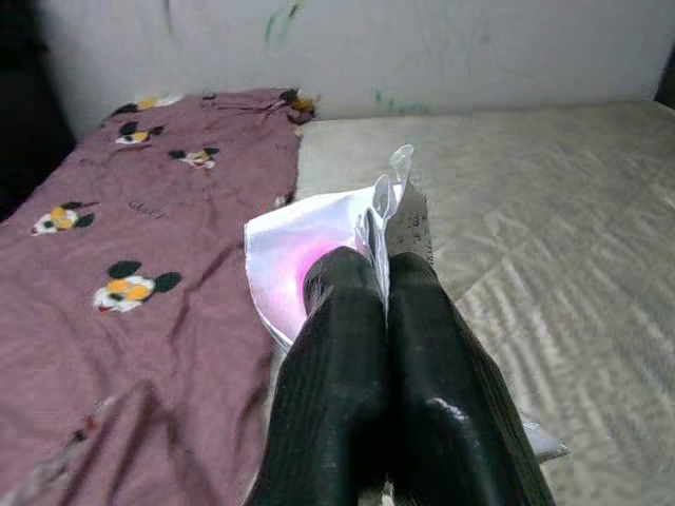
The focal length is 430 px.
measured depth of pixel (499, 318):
62 centimeters
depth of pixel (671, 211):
83 centimeters
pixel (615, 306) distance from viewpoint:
63 centimeters
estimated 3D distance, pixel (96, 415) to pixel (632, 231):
88 centimeters
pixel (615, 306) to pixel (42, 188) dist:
115 centimeters
